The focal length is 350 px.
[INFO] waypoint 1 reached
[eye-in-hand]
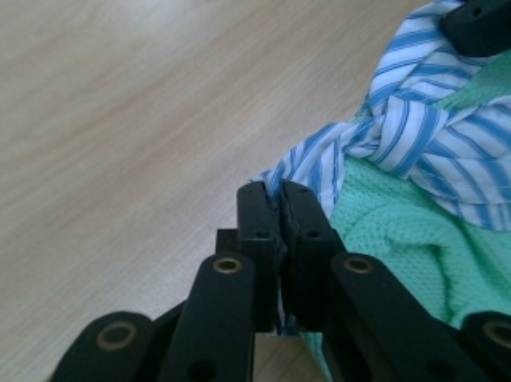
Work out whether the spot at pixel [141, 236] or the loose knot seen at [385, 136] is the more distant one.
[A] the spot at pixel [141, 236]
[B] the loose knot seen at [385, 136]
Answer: A
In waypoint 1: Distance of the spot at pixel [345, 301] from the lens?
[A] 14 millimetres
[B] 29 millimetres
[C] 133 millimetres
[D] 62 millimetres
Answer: D
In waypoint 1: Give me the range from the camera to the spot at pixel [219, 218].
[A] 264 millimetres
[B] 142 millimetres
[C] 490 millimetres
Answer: B
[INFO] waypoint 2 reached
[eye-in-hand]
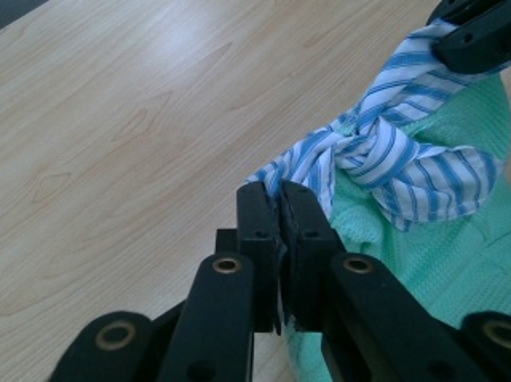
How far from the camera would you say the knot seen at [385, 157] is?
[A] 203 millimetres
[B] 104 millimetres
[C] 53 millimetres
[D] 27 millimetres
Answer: B
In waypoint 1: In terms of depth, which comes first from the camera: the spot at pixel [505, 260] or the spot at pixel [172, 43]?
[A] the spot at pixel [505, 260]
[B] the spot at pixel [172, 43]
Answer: A
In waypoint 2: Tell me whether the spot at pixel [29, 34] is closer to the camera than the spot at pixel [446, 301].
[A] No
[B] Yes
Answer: A
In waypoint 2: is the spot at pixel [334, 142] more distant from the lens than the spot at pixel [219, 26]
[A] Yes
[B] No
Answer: B
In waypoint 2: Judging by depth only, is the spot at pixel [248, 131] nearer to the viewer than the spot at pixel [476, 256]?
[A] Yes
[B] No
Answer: B
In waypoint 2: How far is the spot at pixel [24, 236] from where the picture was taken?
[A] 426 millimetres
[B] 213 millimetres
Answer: B
